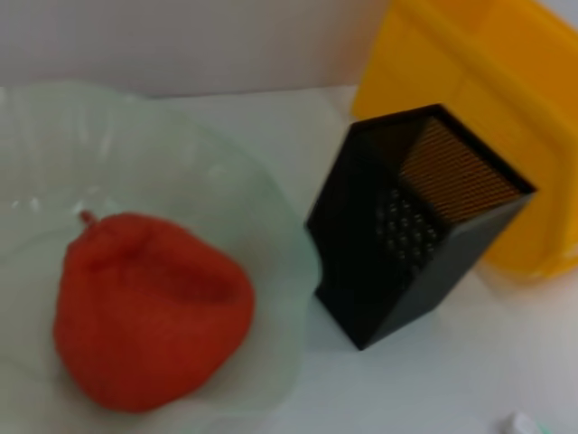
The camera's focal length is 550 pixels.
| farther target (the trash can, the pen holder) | The trash can |
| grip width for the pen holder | 0.12 m |
